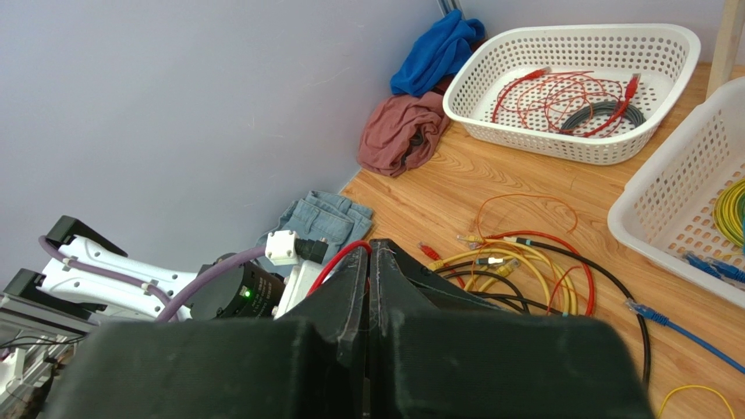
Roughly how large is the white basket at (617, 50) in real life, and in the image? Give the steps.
Physical span ≈ 35.4 cm
Edge pixels: (445, 94), (680, 94)
Span in the image = 680 - 445 = 235 px
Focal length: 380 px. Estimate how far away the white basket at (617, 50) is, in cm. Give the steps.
Distance from the camera = focal length · physical span / span in the image = 380 · 35.4 / 235 = 57.2 cm
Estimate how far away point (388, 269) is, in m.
0.110
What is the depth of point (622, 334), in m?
0.449
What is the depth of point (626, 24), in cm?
59.1
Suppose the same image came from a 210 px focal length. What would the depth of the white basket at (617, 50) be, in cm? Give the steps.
Distance from the camera = focal length · physical span / span in the image = 210 · 35.4 / 235 = 31.6 cm
